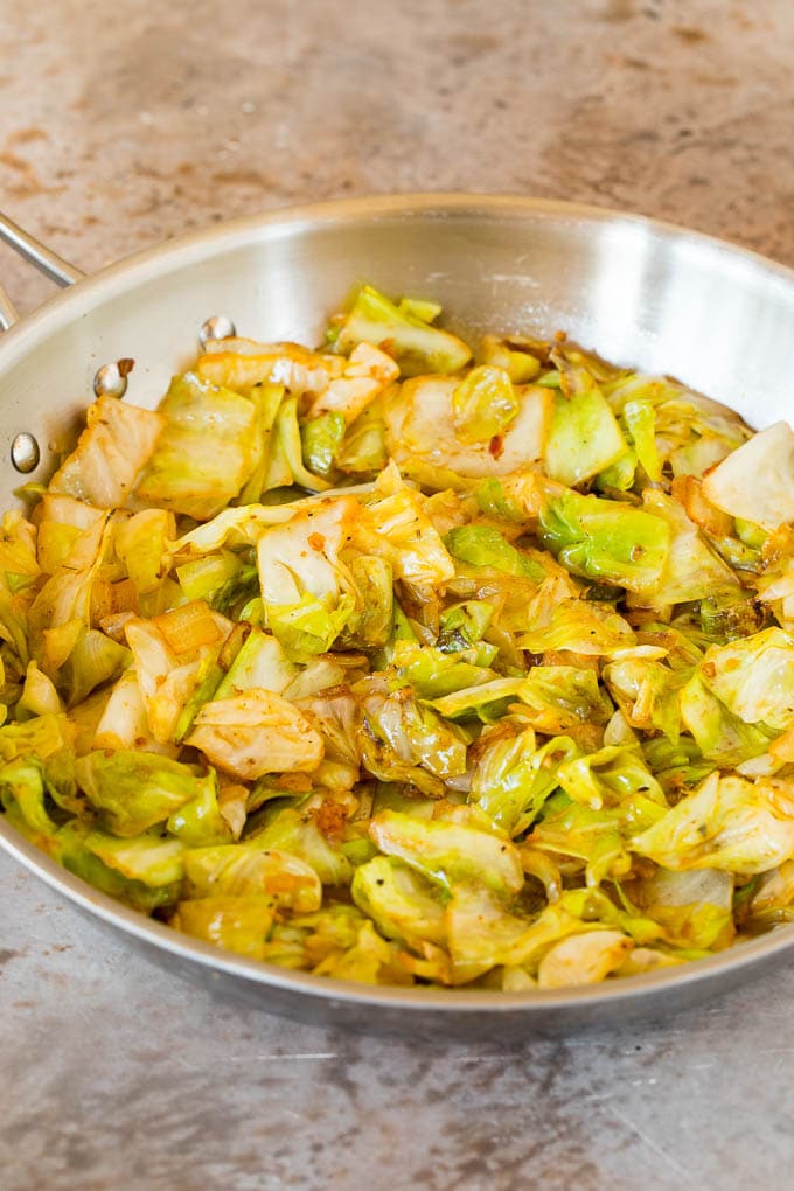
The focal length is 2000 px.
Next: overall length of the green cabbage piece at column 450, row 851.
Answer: Around 4.8 centimetres, longest side.
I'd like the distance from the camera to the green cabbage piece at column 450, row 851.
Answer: The green cabbage piece at column 450, row 851 sits about 59.5 centimetres away.
